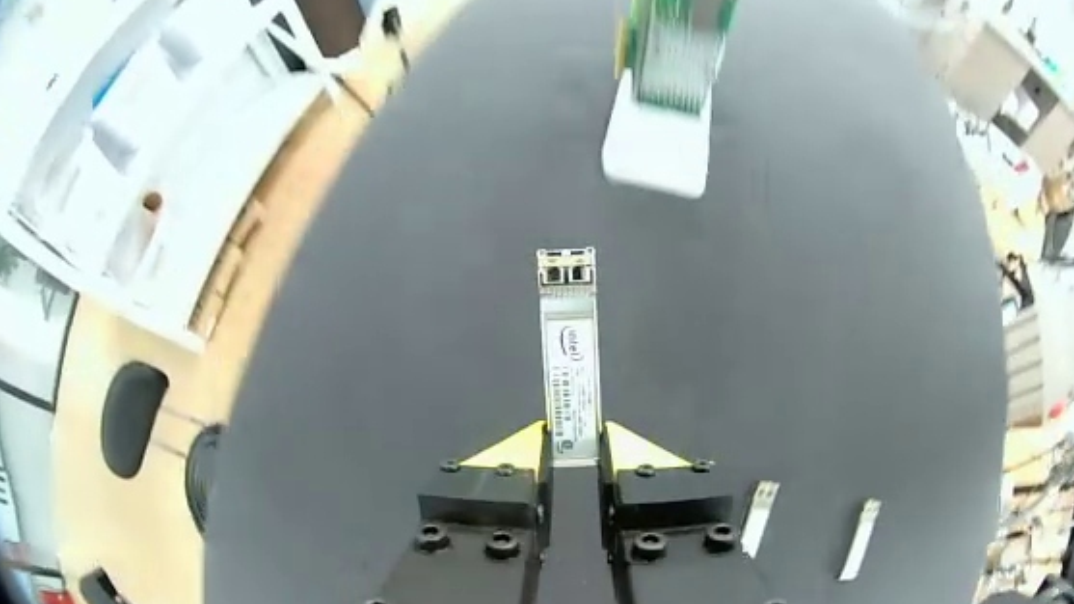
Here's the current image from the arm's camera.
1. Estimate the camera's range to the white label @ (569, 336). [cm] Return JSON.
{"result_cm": 11.0}
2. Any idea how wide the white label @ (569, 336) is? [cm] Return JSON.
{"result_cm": 1.3}
